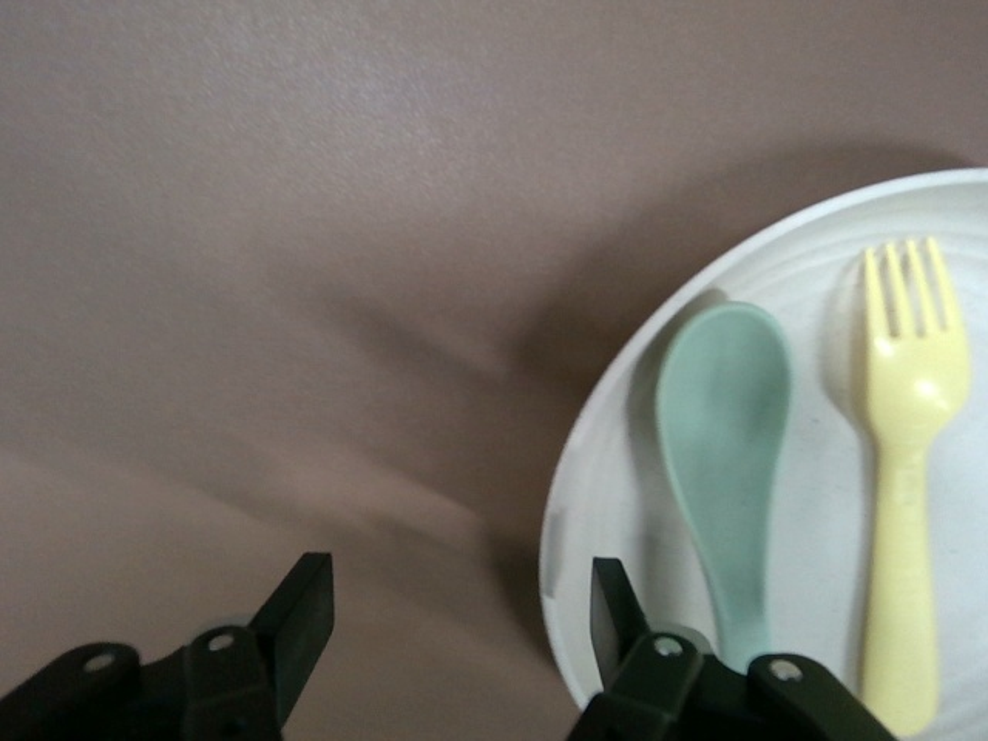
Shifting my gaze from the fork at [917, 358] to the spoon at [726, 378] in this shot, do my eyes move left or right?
Left.
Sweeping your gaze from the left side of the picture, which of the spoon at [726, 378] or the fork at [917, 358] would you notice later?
The fork.
